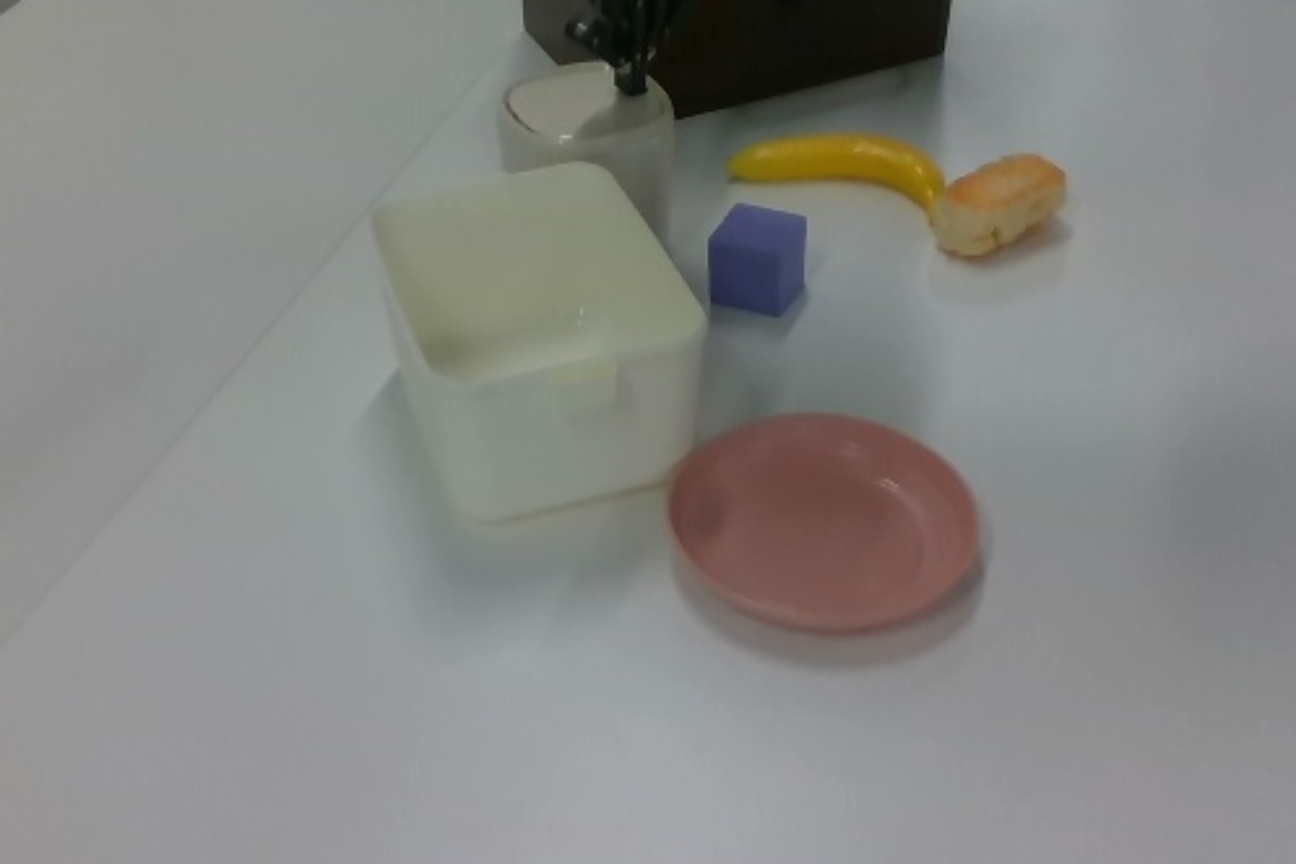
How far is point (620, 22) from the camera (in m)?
1.186
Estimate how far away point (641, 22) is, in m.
1.192
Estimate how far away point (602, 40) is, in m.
1.179
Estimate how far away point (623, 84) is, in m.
1.256
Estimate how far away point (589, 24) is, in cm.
117.4
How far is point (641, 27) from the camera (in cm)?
119.6
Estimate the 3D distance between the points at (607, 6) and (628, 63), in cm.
7.6
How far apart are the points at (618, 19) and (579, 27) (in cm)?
3.0
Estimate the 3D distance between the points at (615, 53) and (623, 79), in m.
0.050
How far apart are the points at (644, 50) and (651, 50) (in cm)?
0.7
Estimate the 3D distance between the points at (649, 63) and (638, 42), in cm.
4.1
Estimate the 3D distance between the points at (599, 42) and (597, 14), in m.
0.021
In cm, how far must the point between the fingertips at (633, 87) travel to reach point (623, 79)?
2.4
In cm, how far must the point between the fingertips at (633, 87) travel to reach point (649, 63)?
3.1
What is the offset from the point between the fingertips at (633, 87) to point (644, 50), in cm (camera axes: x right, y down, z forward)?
0.6, -2.3, -3.3
